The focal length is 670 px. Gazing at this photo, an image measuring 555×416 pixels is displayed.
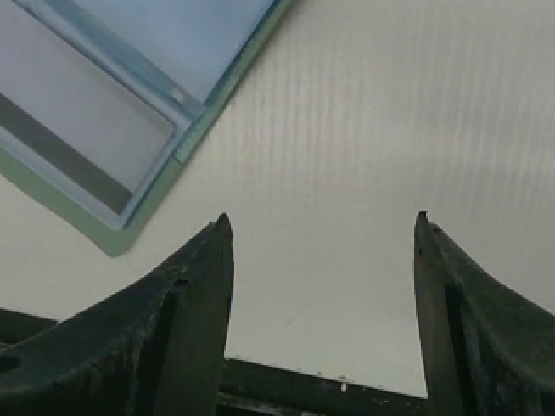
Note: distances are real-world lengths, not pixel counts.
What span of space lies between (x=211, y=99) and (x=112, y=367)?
0.588 feet

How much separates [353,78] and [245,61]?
0.129 ft

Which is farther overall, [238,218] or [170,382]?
[238,218]

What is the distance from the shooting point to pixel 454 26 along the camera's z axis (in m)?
0.22

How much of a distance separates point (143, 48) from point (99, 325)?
0.579 feet

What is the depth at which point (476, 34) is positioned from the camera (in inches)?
8.50

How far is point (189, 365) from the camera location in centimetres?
11.1

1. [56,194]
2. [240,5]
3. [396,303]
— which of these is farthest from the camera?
[56,194]

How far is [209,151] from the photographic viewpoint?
263mm

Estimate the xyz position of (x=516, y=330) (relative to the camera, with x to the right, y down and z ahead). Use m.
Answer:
(0.031, 0.016, 0.085)

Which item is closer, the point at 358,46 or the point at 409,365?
the point at 358,46

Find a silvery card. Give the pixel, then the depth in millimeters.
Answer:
(56,104), 273 millimeters

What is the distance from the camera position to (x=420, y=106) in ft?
0.76

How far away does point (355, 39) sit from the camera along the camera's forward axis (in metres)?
0.23

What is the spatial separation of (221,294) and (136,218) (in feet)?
0.50

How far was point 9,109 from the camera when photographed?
0.917 feet

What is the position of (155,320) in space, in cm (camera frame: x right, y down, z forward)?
(-1.7, 1.5, 9.6)

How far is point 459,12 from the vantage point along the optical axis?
21.5cm
